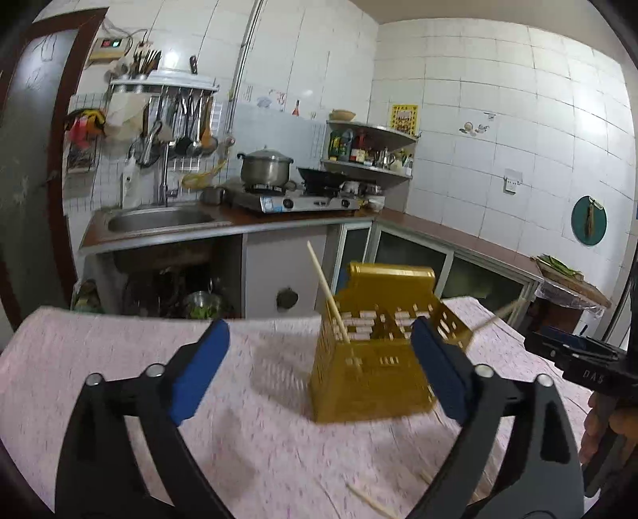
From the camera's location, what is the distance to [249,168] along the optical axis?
1.08m

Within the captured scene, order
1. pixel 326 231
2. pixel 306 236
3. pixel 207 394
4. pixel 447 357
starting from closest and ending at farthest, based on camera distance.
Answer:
pixel 447 357, pixel 207 394, pixel 306 236, pixel 326 231

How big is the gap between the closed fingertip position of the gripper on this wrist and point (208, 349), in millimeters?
62

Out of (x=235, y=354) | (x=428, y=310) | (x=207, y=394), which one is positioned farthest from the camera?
(x=235, y=354)

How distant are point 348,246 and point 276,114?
97.4cm

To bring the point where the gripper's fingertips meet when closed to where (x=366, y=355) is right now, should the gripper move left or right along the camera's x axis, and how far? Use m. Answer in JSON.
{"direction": "right", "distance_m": 0.041}

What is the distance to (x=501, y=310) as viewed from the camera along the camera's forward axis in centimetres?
107.8

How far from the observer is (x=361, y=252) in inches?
61.71

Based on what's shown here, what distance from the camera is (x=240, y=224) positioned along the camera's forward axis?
886mm

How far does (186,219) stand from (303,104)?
119.5 centimetres

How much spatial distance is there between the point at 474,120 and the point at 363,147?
0.93 m

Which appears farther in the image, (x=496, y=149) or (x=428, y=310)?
(x=496, y=149)

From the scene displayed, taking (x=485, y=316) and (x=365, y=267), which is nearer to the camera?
(x=365, y=267)

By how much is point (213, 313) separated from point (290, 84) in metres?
1.49

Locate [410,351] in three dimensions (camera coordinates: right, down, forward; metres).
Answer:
(0.084, 0.088, 0.200)

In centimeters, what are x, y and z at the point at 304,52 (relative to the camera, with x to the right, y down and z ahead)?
(-9.9, -144.3, 132.4)

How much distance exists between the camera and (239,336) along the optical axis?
0.34 metres

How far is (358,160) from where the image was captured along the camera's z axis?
68.41 inches

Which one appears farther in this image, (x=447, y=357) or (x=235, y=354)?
(x=235, y=354)

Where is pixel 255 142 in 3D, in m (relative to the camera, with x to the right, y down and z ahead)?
(-0.393, -0.693, 1.380)

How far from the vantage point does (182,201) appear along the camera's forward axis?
45.05 inches

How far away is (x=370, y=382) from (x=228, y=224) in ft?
2.62

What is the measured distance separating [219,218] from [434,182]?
1.59 meters

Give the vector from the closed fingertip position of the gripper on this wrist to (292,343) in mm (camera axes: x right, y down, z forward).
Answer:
(-39, 98, 221)

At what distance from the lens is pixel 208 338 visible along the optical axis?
90mm

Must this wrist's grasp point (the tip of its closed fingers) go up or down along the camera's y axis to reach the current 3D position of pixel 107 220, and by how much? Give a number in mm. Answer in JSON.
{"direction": "up", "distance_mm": 171}

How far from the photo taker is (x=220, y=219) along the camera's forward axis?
920 mm
